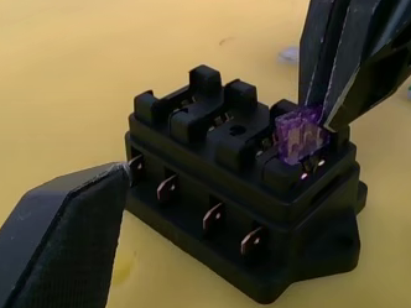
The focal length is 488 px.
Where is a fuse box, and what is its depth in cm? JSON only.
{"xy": [243, 203], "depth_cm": 12.9}
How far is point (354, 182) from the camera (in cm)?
13.9
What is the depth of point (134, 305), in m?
0.122
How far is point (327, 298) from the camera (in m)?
0.124
